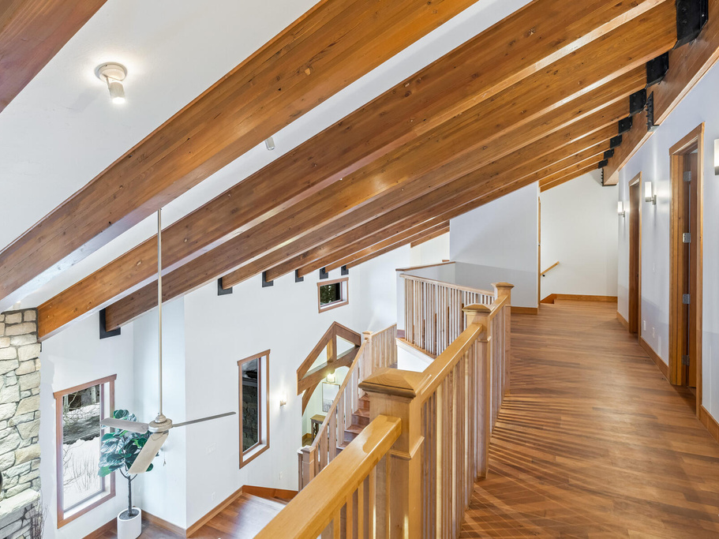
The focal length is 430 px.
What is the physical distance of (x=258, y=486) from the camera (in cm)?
676

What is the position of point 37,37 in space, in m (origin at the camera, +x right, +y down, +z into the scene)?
(-1.06, -0.76, 1.40)

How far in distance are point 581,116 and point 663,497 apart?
350cm

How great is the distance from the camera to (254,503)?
6.21 m

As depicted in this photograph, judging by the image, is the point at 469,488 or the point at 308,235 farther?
the point at 308,235

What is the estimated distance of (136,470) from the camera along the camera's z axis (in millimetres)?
3487

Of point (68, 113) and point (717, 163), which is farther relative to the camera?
point (717, 163)

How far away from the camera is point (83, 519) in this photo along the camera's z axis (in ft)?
16.6

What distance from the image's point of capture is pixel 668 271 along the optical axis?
423cm

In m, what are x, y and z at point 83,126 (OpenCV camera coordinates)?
(-1.35, -0.70, 2.07)

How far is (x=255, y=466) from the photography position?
6756mm

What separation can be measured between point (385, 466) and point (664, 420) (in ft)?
10.0

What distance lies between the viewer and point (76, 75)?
176cm

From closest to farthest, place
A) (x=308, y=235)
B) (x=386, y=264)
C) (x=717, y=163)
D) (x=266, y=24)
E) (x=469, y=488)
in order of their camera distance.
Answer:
(x=266, y=24), (x=469, y=488), (x=717, y=163), (x=308, y=235), (x=386, y=264)

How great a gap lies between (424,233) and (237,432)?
590 centimetres

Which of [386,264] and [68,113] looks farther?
[386,264]

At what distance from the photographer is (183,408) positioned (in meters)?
5.53

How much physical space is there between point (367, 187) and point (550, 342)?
3.33 metres

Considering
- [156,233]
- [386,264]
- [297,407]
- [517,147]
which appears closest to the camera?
[156,233]

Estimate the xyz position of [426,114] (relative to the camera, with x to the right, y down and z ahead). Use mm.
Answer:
(452, -1049, 2943)

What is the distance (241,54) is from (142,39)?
506 millimetres

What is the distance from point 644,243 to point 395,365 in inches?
244

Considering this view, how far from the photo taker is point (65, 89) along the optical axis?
1.82 m
